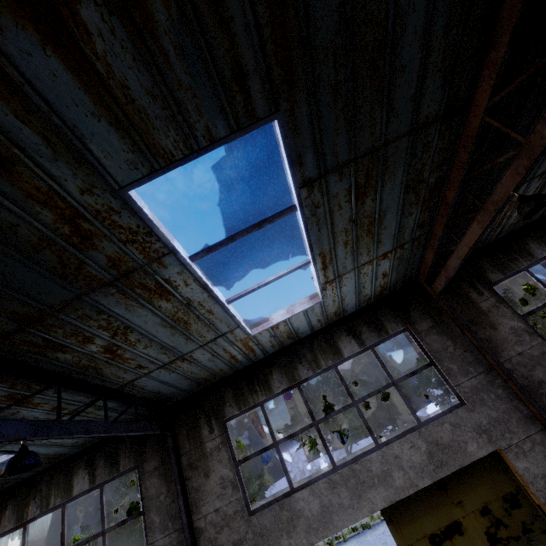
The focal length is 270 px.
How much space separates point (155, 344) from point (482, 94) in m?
6.69

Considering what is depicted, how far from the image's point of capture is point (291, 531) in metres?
5.87

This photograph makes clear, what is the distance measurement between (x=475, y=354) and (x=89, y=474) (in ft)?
34.3

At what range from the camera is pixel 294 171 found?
12.0 feet

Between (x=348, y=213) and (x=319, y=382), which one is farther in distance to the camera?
(x=319, y=382)

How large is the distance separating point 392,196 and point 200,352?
5.14m

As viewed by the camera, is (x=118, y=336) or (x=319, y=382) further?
(x=319, y=382)

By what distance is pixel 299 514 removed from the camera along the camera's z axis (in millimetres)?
5969

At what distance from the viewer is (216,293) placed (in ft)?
16.2

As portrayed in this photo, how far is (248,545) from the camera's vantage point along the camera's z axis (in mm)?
5910

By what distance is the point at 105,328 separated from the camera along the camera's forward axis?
4.51 metres

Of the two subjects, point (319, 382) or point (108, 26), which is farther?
point (319, 382)

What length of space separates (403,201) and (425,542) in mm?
6795

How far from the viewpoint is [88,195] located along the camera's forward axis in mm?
2945

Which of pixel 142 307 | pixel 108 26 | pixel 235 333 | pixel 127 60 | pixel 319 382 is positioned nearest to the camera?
pixel 108 26

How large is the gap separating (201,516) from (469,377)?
707cm

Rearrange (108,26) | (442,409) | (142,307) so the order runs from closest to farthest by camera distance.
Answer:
1. (108,26)
2. (142,307)
3. (442,409)

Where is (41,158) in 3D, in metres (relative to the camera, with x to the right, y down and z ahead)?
(-2.17, -1.07, 2.56)

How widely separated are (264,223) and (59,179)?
2.54 metres

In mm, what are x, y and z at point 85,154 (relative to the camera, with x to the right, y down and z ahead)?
(-1830, -1155, 2668)

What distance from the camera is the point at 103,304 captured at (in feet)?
13.6

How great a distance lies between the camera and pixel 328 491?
6.05 metres

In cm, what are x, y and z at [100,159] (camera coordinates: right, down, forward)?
(-173, -114, 274)
